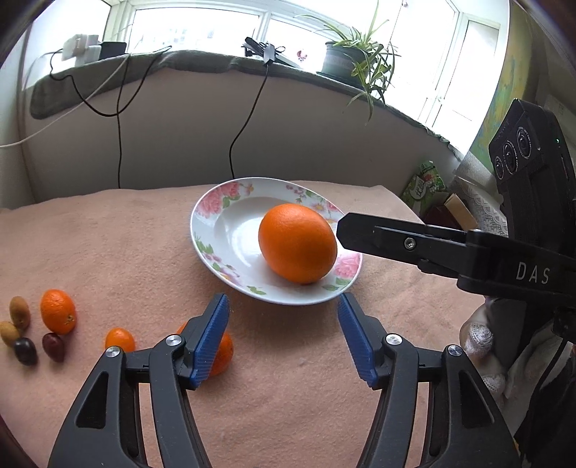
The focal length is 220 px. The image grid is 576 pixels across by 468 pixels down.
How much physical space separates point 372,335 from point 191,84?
0.422 meters

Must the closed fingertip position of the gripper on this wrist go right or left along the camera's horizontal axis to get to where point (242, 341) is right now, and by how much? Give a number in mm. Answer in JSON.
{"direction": "left", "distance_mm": 32}

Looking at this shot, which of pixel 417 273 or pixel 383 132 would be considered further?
pixel 383 132

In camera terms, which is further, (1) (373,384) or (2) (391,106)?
(2) (391,106)

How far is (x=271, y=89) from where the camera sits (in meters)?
0.356

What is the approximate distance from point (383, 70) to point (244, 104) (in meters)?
0.287

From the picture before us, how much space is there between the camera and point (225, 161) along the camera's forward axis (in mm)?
424

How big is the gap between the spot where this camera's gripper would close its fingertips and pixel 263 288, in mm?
45

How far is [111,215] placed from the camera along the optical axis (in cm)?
20.6

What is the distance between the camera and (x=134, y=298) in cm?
15.3

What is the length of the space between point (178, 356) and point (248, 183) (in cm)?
23.1

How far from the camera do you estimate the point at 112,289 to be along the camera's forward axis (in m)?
0.150

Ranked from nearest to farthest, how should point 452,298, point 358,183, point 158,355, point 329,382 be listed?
point 158,355 → point 329,382 → point 452,298 → point 358,183

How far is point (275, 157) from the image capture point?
1.541ft

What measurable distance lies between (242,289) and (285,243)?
0.157 ft

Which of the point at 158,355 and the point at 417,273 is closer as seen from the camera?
the point at 158,355

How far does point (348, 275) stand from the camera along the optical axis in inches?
7.85

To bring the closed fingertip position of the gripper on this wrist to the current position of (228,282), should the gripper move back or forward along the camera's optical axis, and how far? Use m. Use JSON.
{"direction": "forward", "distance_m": 0.026}

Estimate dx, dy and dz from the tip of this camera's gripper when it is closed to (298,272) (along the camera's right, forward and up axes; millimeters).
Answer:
(12, 44, 9)

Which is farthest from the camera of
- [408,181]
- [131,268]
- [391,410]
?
[408,181]

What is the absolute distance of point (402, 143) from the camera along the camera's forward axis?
59.6cm

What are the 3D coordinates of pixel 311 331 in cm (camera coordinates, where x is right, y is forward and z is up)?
(2.3, 17.7, -7.8)

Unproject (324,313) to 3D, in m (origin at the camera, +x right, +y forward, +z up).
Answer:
(0.037, 0.193, -0.068)

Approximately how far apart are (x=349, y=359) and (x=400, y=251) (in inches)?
4.81

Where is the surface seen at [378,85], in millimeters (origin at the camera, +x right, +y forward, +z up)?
(184, 325, 300)

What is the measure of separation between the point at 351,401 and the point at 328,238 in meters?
0.137

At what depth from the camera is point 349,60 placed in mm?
398
